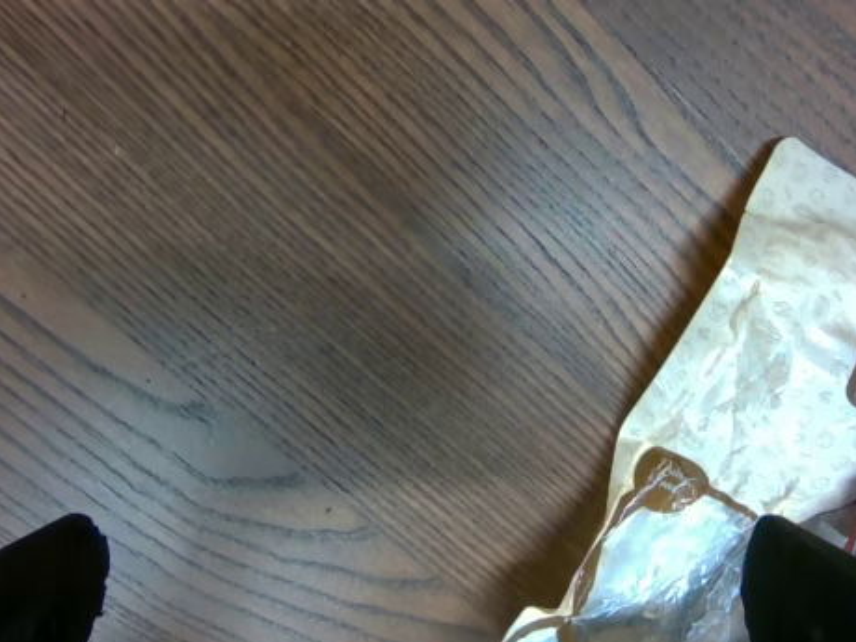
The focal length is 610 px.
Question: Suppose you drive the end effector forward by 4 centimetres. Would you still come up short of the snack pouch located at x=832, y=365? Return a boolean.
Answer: true

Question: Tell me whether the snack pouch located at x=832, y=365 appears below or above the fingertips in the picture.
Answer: above

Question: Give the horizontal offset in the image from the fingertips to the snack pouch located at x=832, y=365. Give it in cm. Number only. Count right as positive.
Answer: 11.8

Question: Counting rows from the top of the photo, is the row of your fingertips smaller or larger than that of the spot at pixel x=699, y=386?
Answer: larger

